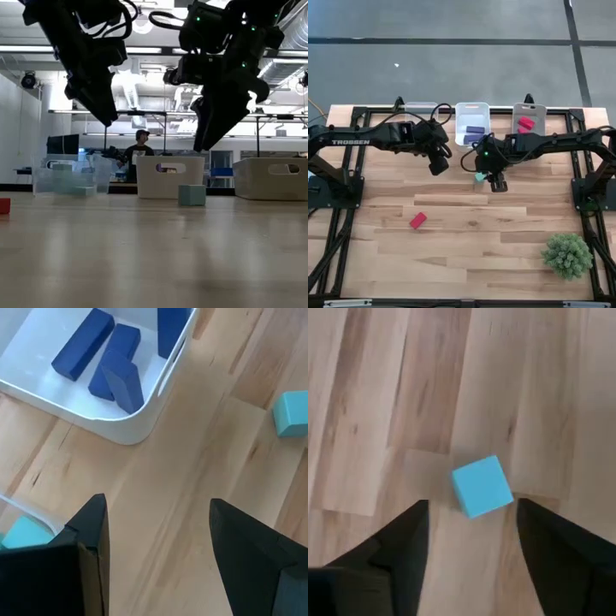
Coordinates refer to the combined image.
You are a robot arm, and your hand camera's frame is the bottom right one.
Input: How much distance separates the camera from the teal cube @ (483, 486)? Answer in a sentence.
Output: The teal cube @ (483, 486) sits about 165 mm away.
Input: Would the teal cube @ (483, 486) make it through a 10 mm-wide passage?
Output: no
